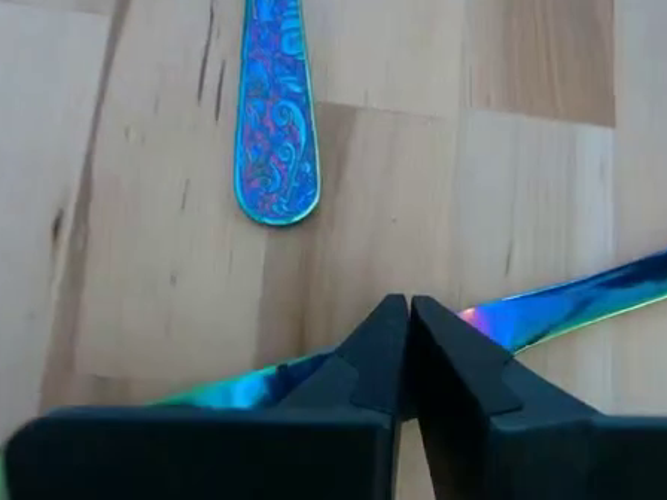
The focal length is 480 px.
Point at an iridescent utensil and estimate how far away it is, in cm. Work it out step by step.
Position in the image: (277, 152)
Edge pixels: (238, 94), (310, 94)
Apparent size = 310 - 238 = 72 px
True size ≈ 1.6 cm
Depth = focal length × true size / apparent size = 480 × 1.6 / 72 = 10.7 cm
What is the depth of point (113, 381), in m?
0.10
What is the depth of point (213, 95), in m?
0.11
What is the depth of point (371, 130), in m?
0.11
